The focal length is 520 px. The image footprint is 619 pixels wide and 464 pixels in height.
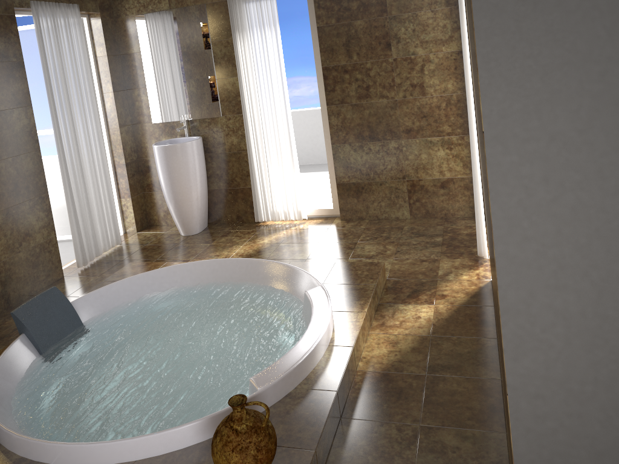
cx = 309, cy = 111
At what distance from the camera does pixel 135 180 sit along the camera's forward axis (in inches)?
209

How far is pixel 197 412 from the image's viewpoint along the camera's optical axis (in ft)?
7.43

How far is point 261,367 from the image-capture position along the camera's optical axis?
2544 millimetres

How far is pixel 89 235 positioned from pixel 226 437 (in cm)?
322

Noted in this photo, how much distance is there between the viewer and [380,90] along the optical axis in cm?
454

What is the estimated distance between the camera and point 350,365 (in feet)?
8.04

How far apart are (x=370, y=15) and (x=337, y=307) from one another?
249cm

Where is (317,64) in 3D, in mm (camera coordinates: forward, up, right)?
(4777, 435, 69)

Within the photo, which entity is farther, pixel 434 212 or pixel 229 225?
pixel 229 225

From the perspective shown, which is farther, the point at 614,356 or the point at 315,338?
the point at 315,338

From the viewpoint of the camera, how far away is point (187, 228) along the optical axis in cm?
490

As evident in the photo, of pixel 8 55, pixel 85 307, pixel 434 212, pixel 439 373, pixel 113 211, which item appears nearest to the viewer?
pixel 439 373

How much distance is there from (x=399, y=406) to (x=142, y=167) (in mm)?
3814

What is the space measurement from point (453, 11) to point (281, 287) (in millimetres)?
2548

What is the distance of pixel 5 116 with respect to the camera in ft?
12.8

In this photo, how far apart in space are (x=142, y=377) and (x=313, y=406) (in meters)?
0.94

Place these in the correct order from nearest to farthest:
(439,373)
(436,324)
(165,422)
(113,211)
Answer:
1. (165,422)
2. (439,373)
3. (436,324)
4. (113,211)

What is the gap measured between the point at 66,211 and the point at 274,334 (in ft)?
11.1

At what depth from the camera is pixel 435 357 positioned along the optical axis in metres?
2.57

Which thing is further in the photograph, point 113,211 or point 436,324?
point 113,211

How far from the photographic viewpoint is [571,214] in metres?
0.64

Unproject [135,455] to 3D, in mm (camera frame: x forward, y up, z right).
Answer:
(1965, -1294, -656)

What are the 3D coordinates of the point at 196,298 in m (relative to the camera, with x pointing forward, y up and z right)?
(3.38, -1.20, -0.73)
